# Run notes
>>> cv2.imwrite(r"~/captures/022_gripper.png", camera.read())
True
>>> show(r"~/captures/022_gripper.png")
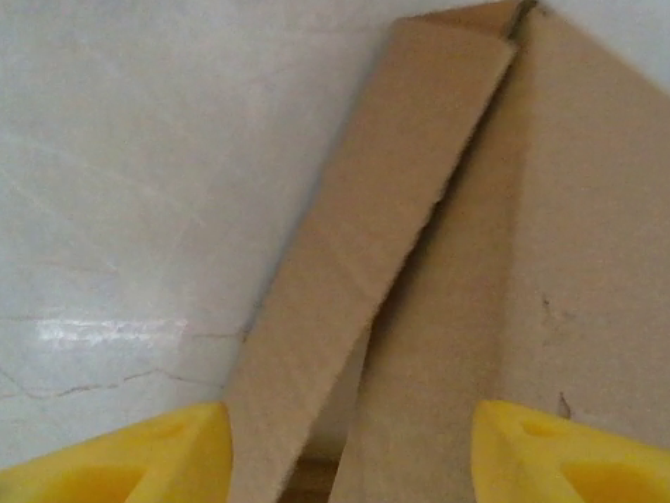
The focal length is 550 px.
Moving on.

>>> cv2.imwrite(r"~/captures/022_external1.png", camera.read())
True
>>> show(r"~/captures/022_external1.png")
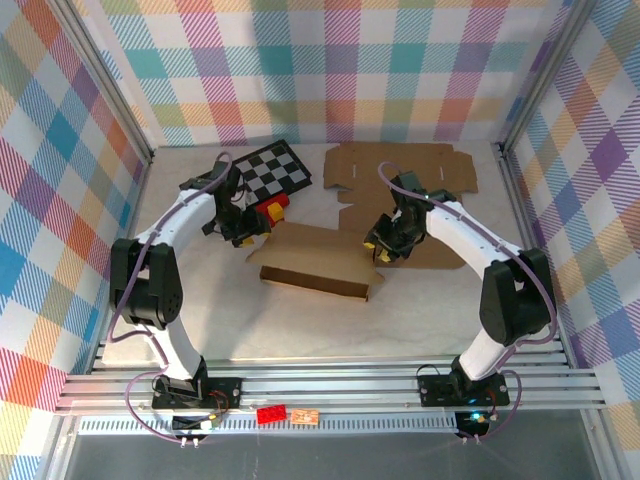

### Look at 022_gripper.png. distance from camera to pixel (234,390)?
180 millimetres

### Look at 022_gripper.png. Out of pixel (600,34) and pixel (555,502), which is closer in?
Pixel (555,502)

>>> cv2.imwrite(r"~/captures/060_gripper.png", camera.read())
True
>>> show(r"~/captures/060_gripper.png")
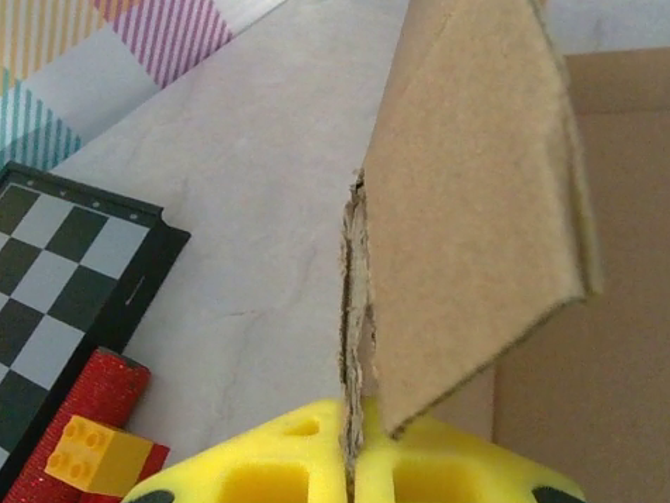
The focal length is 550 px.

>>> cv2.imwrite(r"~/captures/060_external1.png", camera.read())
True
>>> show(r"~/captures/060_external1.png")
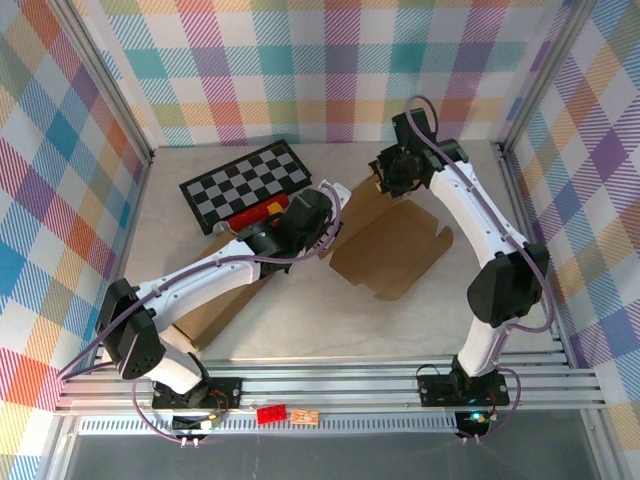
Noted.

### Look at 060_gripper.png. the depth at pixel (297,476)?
72 millimetres

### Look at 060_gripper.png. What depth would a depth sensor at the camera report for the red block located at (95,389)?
347 millimetres

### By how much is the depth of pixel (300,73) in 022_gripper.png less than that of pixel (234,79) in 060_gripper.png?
342 millimetres

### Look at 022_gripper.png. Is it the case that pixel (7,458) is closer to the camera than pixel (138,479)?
No

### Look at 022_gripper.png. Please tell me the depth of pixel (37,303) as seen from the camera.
155 millimetres

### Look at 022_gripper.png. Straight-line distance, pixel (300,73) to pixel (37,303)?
97 millimetres

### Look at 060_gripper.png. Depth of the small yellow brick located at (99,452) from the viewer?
303 millimetres

